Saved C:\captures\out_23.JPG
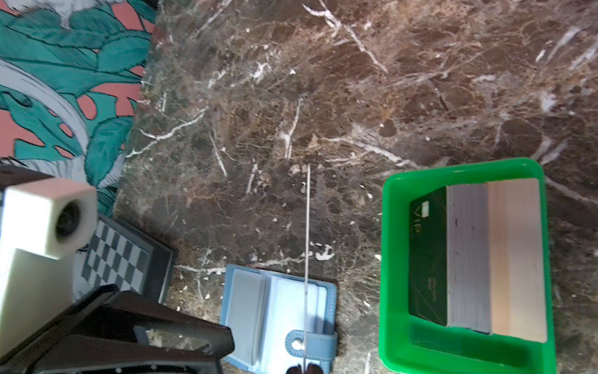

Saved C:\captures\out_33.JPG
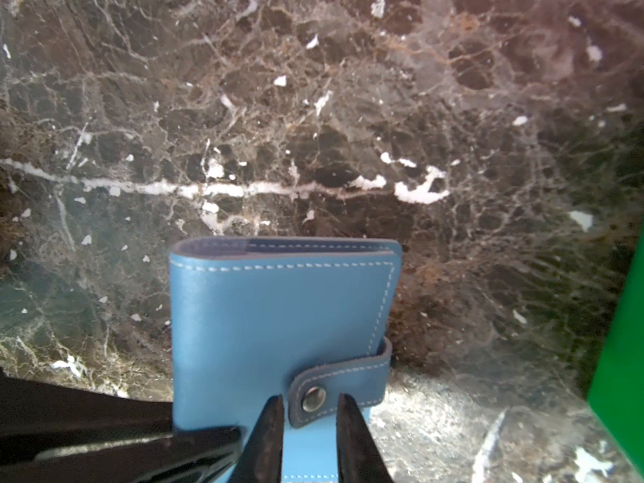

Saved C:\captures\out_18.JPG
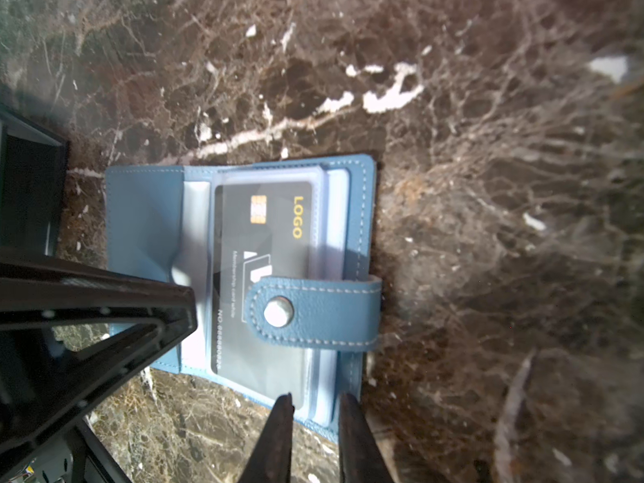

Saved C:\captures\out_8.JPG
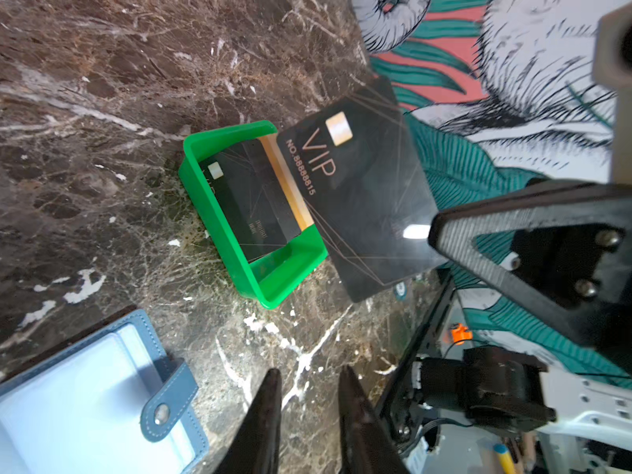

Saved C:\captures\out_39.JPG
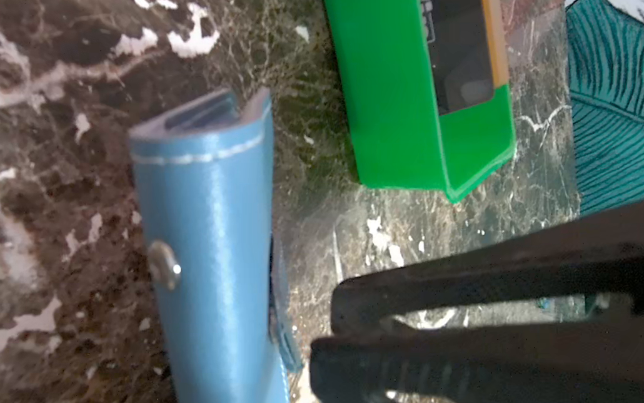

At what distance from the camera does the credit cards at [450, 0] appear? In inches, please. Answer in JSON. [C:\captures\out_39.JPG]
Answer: {"result_in": 7.6}
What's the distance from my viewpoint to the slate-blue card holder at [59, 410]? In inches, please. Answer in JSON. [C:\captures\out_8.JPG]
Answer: {"result_in": 5.3}
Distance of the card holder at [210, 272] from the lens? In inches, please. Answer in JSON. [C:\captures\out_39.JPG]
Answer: {"result_in": 2.0}
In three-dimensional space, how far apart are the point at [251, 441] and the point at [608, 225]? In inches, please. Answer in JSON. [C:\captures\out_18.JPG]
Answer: {"result_in": 6.2}
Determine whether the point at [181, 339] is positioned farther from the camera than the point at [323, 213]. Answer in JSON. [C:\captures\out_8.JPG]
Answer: {"result": true}
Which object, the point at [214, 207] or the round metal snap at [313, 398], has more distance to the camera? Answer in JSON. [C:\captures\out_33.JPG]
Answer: {"result": "point at [214, 207]"}
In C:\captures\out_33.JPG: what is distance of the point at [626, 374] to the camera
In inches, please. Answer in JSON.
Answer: {"result_in": 3.6}
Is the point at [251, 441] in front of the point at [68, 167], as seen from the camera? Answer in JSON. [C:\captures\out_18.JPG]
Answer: {"result": true}
